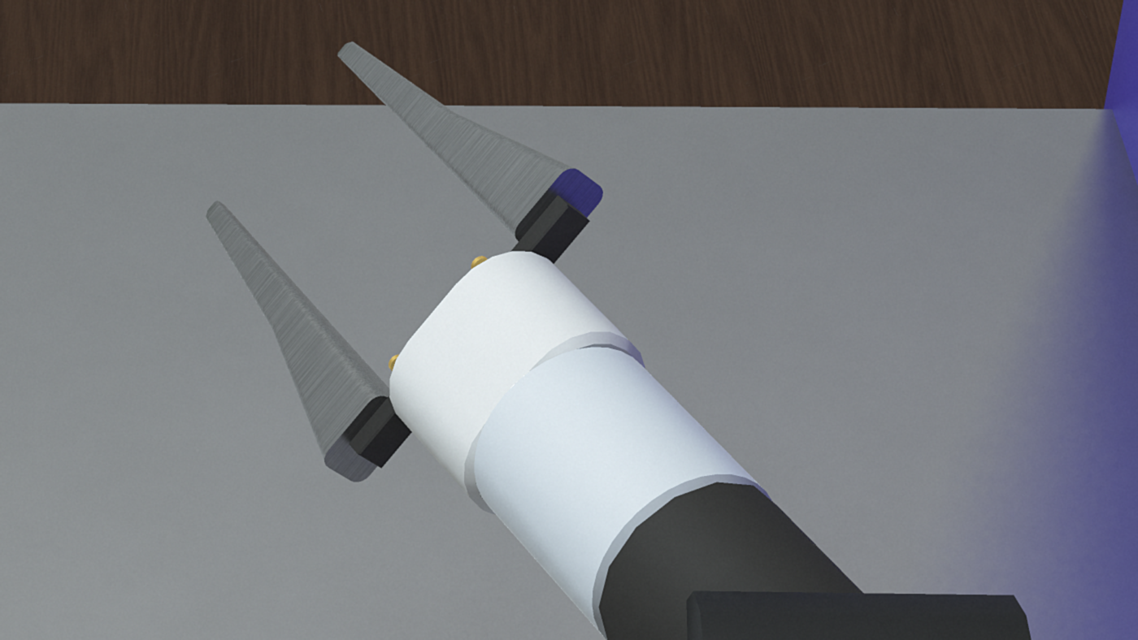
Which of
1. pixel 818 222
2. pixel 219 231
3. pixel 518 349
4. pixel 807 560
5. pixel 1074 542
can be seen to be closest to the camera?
pixel 807 560

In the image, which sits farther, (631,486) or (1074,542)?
(1074,542)

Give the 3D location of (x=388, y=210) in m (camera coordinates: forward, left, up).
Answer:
(1.425, 0.072, 0.044)

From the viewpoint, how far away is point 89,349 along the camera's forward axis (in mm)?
1345

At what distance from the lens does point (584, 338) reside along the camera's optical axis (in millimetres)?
905

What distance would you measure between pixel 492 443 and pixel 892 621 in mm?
134

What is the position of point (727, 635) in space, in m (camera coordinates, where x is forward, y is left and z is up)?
(0.797, -0.036, -0.071)

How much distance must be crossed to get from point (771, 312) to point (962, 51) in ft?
5.750

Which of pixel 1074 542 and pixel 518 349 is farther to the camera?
pixel 1074 542

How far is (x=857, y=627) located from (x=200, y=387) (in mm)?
568

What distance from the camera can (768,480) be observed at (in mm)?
1308

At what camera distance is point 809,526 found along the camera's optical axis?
1.289 m

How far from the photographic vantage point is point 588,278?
4.584ft

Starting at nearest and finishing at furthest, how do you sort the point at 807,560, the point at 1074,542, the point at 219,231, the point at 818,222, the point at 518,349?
the point at 807,560 → the point at 518,349 → the point at 219,231 → the point at 1074,542 → the point at 818,222

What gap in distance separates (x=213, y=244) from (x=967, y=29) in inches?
71.41

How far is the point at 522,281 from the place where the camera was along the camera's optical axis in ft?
3.030

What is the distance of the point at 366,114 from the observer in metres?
1.477

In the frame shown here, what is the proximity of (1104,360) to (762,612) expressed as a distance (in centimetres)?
59.7

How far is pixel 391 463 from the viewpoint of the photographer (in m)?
1.303

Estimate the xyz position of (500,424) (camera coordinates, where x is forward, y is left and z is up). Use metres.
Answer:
(0.892, 0.017, -0.026)

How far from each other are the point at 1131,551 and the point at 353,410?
1.411ft

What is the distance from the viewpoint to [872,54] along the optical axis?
3.093m
